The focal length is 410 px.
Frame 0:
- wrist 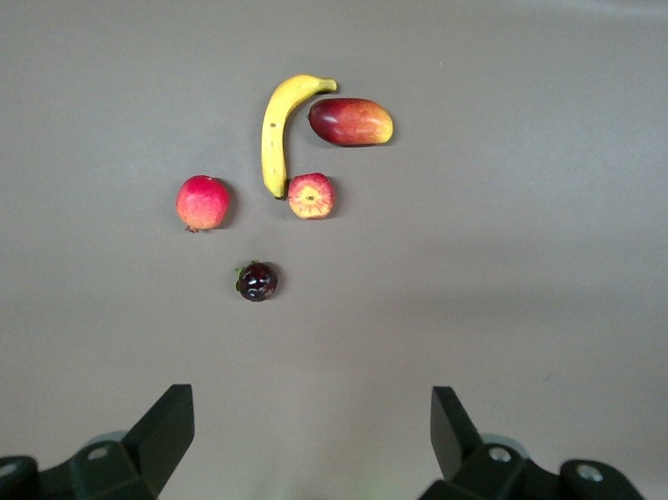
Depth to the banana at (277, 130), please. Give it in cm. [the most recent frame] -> 58.5
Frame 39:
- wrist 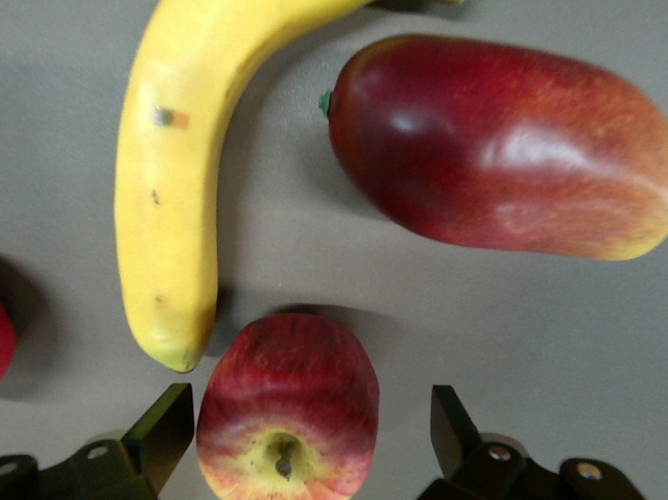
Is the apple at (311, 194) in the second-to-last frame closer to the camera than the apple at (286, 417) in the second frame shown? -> no
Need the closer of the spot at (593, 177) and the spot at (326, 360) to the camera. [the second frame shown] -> spot at (593, 177)
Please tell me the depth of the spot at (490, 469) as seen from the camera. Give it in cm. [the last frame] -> 9.9
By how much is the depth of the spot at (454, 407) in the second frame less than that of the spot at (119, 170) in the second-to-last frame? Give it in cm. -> 50.5
